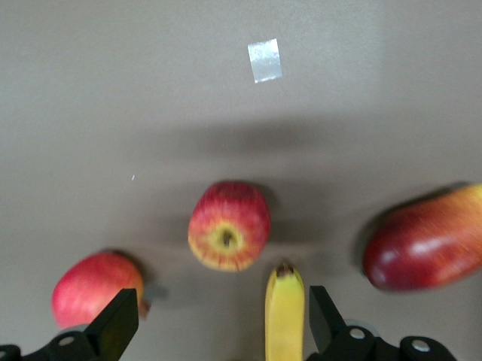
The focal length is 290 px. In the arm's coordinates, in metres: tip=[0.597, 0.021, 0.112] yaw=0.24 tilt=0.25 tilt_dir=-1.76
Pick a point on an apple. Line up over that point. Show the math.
Apple: pixel (228, 235)
Spot straight below the gripper: (238, 239)
Error right in the image ≈ -0.008 m
Error up in the image ≈ 0.002 m
Image right, in the arm's axes = (cos(yaw), sin(yaw)) = (cos(0.24), sin(0.24)) = (0.971, 0.238)
Image up, in the arm's axes = (-sin(yaw), cos(yaw)) = (-0.238, 0.971)
Move = error right × image right + error up × image up = -0.008 × (0.971, 0.238) + 0.002 × (-0.238, 0.971) = (-0.008, 0.000) m
Goal = tip + move = (0.597, 0.021) + (-0.008, 0.000) = (0.589, 0.021) m
Distance to move = √((-0.008)² + 0.000²) = 0.008 m
Lined up before moving (within 0.02 m)? 0.008 < 0.02, so yes
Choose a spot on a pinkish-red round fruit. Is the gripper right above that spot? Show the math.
Pinkish-red round fruit: pixel (93, 289)
Spot straight below the gripper: (238, 239)
Error right in the image ≈ -0.131 m
Error up in the image ≈ -0.057 m
Image right, in the arm's axes = (cos(yaw), sin(yaw)) = (cos(0.24), sin(0.24)) = (0.971, 0.238)
Image up, in the arm's axes = (-sin(yaw), cos(yaw)) = (-0.238, 0.971)
Move = error right × image right + error up × image up = -0.131 × (0.971, 0.238) + (-0.057) × (-0.238, 0.971) = (-0.114, -0.087) m
Goal = tip + move = (0.597, 0.021) + (-0.114, -0.087) = (0.483, -0.066) m
Distance to move = √((-0.114)² + (-0.087)²) = 0.143 m
Lined up (within 0.02 m)? 0.143 ≥ 0.02, so no
